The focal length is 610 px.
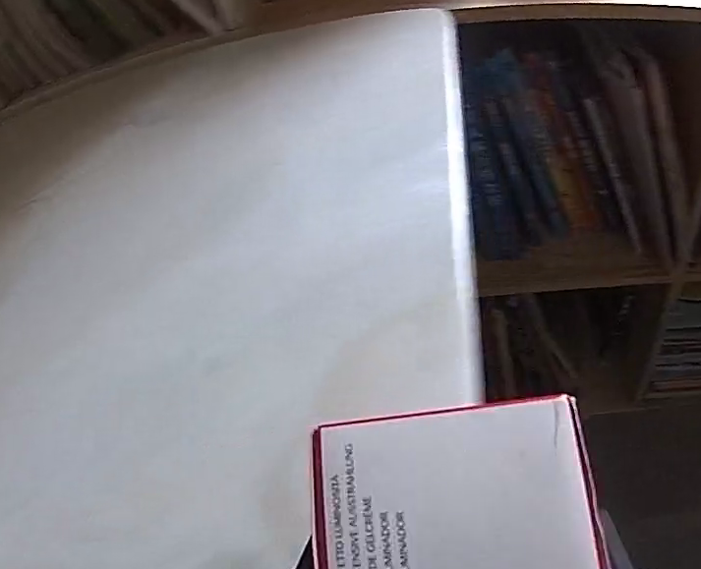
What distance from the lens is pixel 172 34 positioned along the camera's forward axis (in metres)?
0.477

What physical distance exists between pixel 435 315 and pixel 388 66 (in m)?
0.197

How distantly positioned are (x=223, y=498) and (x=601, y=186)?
58.4 centimetres

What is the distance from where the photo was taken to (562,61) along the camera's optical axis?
0.538 m

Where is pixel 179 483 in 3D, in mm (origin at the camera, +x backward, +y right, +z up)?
(-225, -70, -75)

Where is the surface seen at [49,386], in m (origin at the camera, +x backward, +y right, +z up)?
(-0.275, -0.153, -0.044)

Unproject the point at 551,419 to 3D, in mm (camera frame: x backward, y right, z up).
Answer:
(-87, 30, -20)

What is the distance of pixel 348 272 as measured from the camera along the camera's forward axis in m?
0.269

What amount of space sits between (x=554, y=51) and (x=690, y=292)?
0.453 meters

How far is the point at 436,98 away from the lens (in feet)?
1.103

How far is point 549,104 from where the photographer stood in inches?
23.00

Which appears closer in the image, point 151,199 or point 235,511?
point 235,511

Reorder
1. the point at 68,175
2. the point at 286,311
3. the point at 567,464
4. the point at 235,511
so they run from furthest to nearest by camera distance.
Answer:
the point at 68,175 → the point at 286,311 → the point at 235,511 → the point at 567,464

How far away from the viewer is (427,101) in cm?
33.5

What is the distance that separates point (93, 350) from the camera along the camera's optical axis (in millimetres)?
281

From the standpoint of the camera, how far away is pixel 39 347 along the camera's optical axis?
0.963 feet

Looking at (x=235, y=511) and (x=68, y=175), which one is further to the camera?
(x=68, y=175)

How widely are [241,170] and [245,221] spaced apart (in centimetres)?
4.3

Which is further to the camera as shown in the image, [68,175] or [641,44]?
[641,44]

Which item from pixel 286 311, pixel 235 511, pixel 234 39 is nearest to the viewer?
pixel 235 511

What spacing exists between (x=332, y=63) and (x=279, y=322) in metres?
0.206

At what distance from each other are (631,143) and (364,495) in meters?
0.553

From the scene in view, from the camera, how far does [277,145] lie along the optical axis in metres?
0.340
